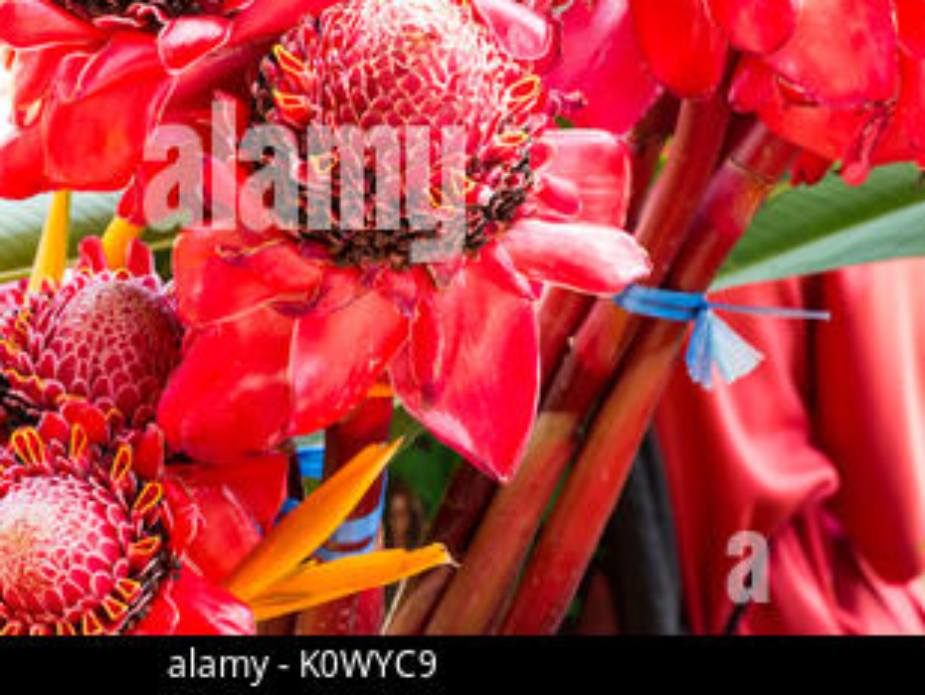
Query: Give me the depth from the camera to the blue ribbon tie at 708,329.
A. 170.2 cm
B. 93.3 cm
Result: B
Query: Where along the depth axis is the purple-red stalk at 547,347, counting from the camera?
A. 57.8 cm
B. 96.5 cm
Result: B
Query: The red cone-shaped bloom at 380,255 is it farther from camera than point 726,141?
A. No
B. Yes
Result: A
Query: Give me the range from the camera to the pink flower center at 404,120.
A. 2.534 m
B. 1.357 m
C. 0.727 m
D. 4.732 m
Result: C
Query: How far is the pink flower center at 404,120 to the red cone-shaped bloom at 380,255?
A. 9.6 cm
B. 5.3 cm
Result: B
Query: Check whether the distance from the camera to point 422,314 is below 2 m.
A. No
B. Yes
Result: B
